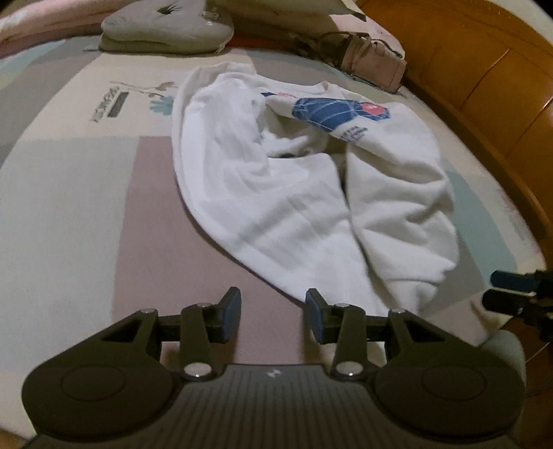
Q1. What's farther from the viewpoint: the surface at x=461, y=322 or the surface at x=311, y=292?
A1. the surface at x=461, y=322

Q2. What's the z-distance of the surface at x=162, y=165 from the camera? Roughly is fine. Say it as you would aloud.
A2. two hundred twenty millimetres

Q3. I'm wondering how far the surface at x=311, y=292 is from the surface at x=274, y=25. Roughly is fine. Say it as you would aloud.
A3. eight hundred millimetres

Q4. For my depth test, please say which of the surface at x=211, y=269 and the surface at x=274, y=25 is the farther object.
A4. the surface at x=274, y=25

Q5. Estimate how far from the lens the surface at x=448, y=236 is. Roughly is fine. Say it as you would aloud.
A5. one hundred seventy-four millimetres

